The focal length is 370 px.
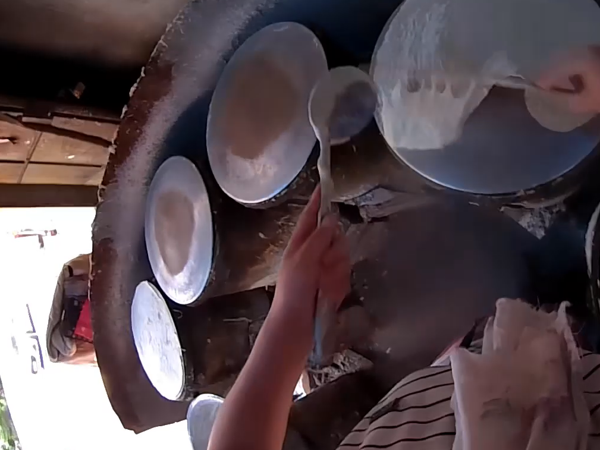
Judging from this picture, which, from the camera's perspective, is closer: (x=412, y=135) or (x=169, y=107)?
(x=412, y=135)

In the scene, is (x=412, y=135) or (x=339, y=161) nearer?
(x=412, y=135)

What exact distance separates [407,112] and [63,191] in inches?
103.44

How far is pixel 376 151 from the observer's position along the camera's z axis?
2.452 feet

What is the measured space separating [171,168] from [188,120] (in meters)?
0.21

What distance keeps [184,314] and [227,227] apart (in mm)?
303

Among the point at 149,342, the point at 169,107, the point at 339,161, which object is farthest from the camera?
the point at 149,342

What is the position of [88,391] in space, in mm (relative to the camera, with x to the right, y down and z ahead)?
(-1106, 783, 1462)

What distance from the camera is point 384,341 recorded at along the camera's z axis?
1550 mm

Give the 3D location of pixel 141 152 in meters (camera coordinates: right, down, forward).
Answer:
(-0.499, -0.219, 1.043)

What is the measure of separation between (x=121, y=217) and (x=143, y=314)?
0.32m

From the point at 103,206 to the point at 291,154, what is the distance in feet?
2.46

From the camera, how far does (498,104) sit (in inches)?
16.03

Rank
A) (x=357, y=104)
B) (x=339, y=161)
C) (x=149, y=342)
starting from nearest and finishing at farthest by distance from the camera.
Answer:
1. (x=357, y=104)
2. (x=339, y=161)
3. (x=149, y=342)

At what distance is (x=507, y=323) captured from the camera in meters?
0.28

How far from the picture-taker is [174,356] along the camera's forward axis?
96.3cm

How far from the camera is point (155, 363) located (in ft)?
3.46

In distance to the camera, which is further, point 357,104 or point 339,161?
point 339,161

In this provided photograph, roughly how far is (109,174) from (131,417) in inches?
36.97

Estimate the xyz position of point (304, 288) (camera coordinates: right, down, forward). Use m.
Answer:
(0.004, 0.060, 0.349)

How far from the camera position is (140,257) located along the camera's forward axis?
4.359 feet

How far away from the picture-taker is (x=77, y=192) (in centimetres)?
229.2

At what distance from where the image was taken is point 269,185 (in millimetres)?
687
